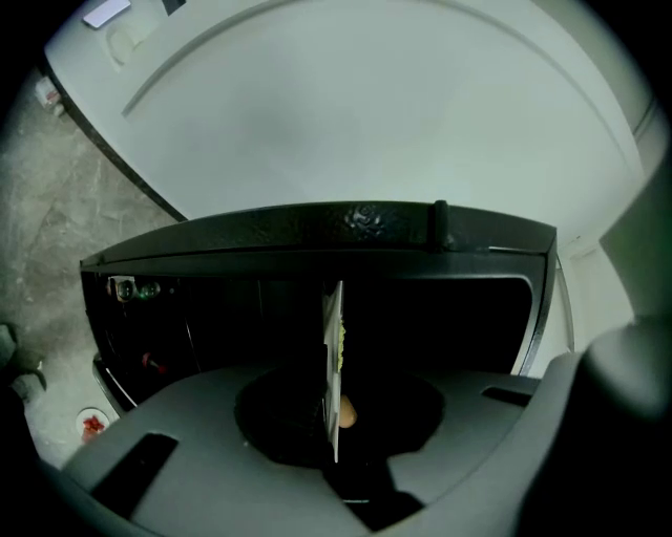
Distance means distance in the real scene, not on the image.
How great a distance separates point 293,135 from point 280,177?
159mm

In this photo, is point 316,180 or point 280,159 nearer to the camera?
point 280,159

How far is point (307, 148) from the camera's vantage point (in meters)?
0.40

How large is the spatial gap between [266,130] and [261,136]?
0.080 feet

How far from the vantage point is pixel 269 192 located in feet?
1.77

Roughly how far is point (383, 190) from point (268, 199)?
0.44 metres

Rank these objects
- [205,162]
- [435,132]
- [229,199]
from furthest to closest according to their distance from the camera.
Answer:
[229,199]
[205,162]
[435,132]

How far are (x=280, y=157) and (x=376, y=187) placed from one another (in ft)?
1.09

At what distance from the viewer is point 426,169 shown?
1.406 ft

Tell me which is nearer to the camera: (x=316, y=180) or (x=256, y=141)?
(x=256, y=141)

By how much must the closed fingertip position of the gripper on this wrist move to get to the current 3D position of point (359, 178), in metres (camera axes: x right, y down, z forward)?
(0.067, -0.355, 0.384)

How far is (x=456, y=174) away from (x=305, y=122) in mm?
504

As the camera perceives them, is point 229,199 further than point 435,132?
Yes

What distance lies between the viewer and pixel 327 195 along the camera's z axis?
22.21 inches

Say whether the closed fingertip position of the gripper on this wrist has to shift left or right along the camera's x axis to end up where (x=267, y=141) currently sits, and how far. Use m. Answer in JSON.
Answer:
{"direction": "left", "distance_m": 0.212}

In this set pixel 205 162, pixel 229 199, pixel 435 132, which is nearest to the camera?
pixel 435 132

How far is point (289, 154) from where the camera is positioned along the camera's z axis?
1.348 ft

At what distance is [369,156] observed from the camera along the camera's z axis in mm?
416

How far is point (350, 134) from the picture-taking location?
0.36 metres

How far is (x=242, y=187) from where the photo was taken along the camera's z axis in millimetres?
493

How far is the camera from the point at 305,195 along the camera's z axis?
565mm

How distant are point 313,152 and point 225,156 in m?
0.29

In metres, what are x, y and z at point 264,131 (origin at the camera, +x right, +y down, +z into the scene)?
(-0.206, -0.382, 0.339)

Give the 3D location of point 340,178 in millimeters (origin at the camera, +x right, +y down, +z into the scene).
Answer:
(11, -303, 498)

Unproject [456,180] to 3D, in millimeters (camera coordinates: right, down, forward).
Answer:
(421, -308, 443)

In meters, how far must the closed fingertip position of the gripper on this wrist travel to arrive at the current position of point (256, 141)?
0.55
